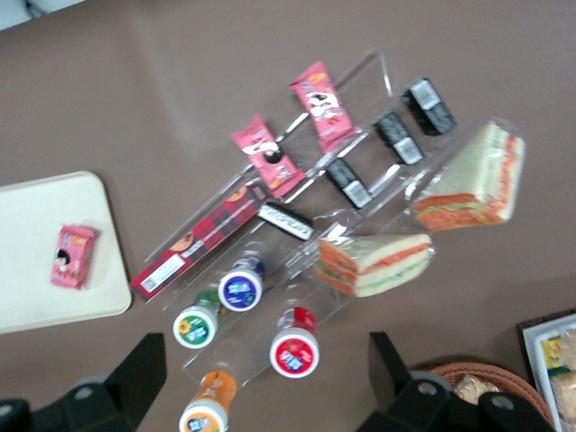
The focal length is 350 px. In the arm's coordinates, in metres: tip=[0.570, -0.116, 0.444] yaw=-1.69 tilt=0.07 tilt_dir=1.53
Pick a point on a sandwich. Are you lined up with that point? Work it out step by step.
Sandwich: pixel (361, 265)
Where the gripper would land: (302, 225)
Gap right in the image ≈ 0.063 m
Gap up in the image ≈ -0.023 m
Image right, in the arm's axes = (cos(yaw), sin(yaw)) = (cos(-1.69), sin(-1.69)) = (-0.119, -0.993)
Image up, in the arm's axes = (-sin(yaw), cos(yaw)) = (0.993, -0.119)
Move = gap right × image right + gap up × image up = 0.063 × (-0.119, -0.993) + (-0.023) × (0.993, -0.119) = (-0.030, -0.060) m
Target = tip + move = (0.570, -0.116) + (-0.030, -0.060) = (0.540, -0.176) m
Distance to move = √((-0.030)² + (-0.060)²) = 0.067 m
Lined up (within 0.02 m)? 0.067 ≥ 0.02, so no
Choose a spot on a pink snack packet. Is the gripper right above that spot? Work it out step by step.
Pink snack packet: pixel (274, 166)
Where the gripper would land: (302, 225)
Gap right in the image ≈ -0.045 m
Gap up in the image ≈ 0.078 m
Image right, in the arm's axes = (cos(yaw), sin(yaw)) = (cos(-1.69), sin(-1.69)) = (-0.119, -0.993)
Image up, in the arm's axes = (-sin(yaw), cos(yaw)) = (0.993, -0.119)
Move = gap right × image right + gap up × image up = -0.045 × (-0.119, -0.993) + 0.078 × (0.993, -0.119) = (0.083, 0.035) m
Target = tip + move = (0.570, -0.116) + (0.083, 0.035) = (0.653, -0.081) m
Distance to move = √(0.083² + 0.035²) = 0.090 m
Lined up (within 0.02 m)? 0.090 ≥ 0.02, so no
